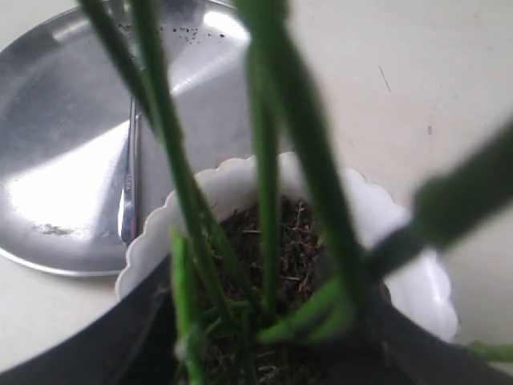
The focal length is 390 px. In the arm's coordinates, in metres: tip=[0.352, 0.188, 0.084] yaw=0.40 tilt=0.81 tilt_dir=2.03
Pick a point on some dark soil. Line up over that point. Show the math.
Dark soil: pixel (282, 365)
Going straight down, the gripper lands at: (261, 319)
Offset right in the image ≈ 0.010 m
Offset up in the image ≈ -0.023 m
Image right, in the arm's axes = (cos(yaw), sin(yaw)) = (cos(0.40), sin(0.40)) = (0.921, 0.389)
Image up, in the arm's axes = (-sin(yaw), cos(yaw)) = (-0.389, 0.921)
Move = offset right * image right + offset up * image up = 0.010 * (0.921, 0.389) + (-0.023) * (-0.389, 0.921) = (0.018, -0.017) m
Target = tip + move = (0.352, 0.188) + (0.018, -0.017) = (0.370, 0.171) m
Distance to move = sqrt(0.018^2 + (-0.017)^2) = 0.025 m
Lined up already (within 0.02 m)? 0.025 >= 0.02, so no
